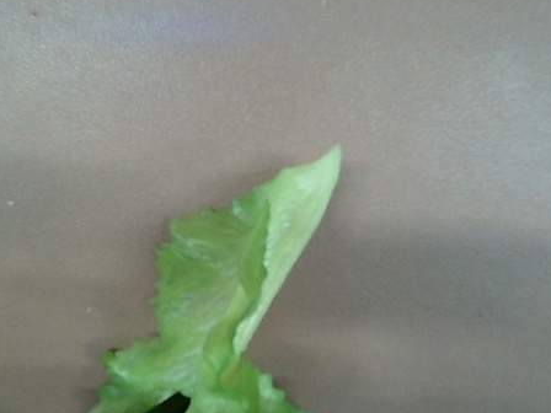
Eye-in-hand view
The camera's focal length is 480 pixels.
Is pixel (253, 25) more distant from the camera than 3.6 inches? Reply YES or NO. YES
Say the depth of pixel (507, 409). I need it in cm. 16.6 centimeters
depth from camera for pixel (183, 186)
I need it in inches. 5.8 inches
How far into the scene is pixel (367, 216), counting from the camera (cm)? 15.4 centimeters
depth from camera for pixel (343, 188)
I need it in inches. 6.0 inches
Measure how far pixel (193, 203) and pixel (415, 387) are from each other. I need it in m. 0.098 meters
